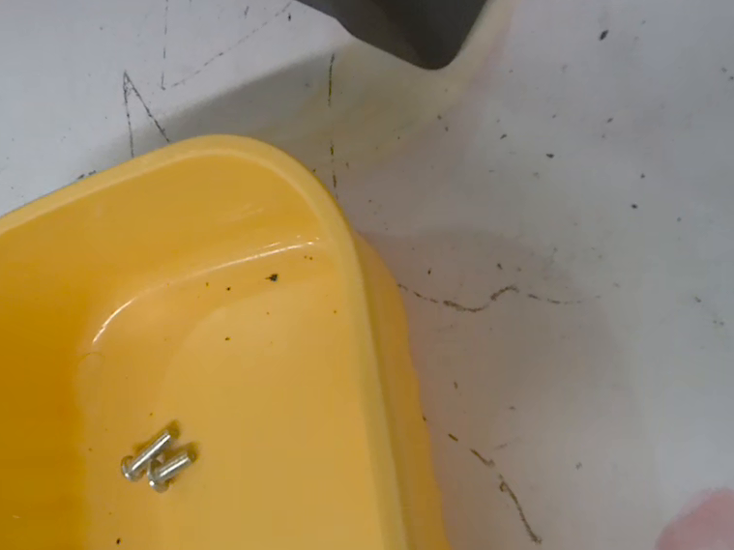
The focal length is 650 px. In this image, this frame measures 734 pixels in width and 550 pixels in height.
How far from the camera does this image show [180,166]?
17.7cm

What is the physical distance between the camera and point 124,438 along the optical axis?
0.248 m

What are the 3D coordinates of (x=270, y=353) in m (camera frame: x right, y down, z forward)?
(-0.035, 0.025, 0.228)

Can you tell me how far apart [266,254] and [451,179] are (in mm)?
70

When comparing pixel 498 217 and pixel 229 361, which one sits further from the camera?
pixel 229 361

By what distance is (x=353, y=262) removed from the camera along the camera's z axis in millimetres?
150

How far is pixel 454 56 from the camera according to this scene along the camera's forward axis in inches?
8.31

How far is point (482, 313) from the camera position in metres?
0.205

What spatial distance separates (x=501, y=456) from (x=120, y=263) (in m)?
0.145

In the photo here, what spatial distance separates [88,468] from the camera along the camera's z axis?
0.819ft

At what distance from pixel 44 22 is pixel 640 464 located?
0.309 meters

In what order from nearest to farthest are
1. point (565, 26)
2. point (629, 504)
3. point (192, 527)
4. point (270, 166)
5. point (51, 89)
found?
point (270, 166)
point (629, 504)
point (565, 26)
point (192, 527)
point (51, 89)

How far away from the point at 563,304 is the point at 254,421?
109 mm

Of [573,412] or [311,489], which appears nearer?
[573,412]

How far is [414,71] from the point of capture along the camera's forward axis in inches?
8.84

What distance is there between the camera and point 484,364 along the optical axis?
0.202 m

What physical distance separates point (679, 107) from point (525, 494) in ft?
0.368

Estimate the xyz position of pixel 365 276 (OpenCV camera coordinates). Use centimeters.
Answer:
(-0.1, 0.0, 15.3)

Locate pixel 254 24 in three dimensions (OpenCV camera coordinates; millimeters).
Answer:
(-46, -94, 254)

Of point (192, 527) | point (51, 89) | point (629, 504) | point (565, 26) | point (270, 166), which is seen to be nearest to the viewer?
point (270, 166)

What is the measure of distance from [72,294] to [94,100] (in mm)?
94

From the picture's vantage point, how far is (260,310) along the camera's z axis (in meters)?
0.232

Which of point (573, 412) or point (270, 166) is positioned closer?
point (270, 166)
